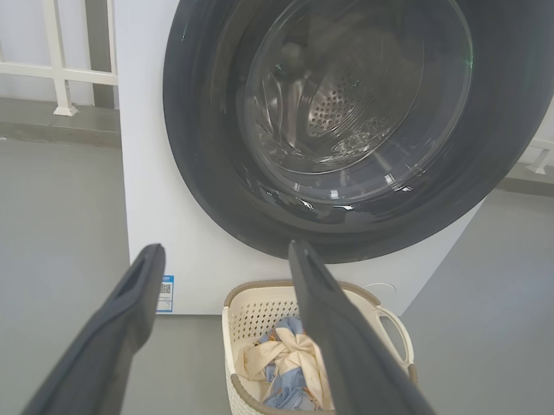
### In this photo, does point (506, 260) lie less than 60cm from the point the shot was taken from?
No

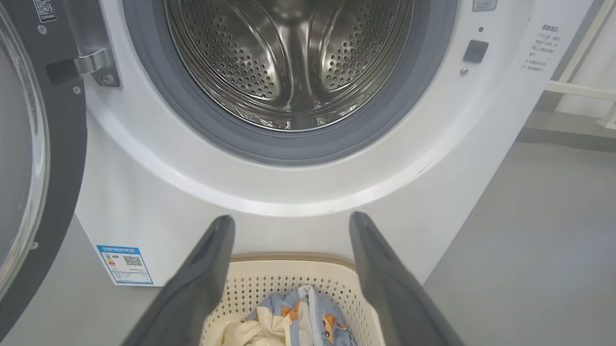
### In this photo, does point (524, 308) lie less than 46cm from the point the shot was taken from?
No

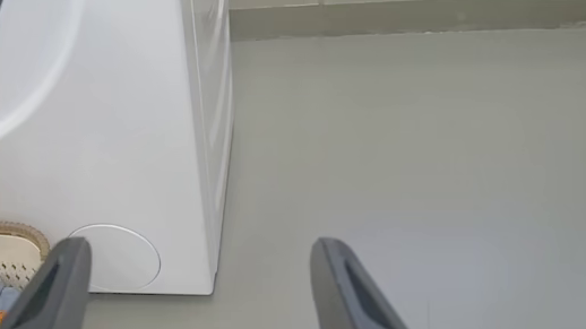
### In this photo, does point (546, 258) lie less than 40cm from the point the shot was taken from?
No

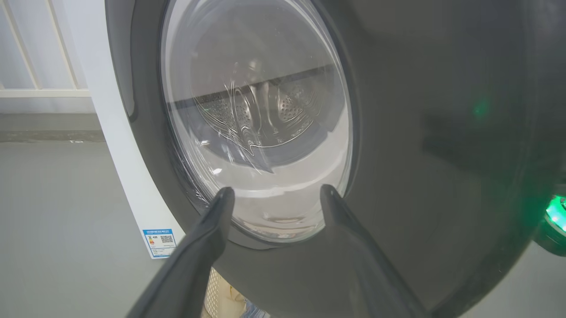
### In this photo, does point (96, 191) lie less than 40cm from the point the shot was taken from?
No

